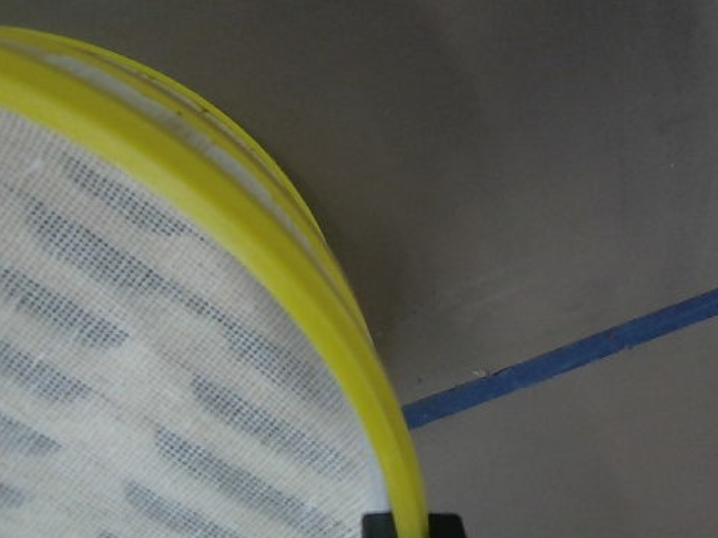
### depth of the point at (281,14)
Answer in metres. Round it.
0.23m.

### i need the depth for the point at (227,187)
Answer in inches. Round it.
5in.

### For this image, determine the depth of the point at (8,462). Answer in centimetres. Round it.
16cm.

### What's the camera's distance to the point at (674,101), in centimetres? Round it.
25cm.

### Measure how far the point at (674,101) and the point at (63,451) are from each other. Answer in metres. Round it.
0.22m.

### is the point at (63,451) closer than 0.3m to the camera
Yes.

